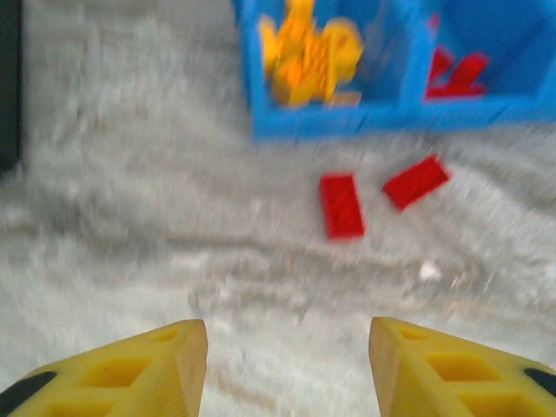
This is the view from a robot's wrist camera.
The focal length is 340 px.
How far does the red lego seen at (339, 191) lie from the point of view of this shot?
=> 32.8 cm
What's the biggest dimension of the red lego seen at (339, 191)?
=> 6.5 cm
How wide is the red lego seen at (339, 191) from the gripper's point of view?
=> 3.5 cm
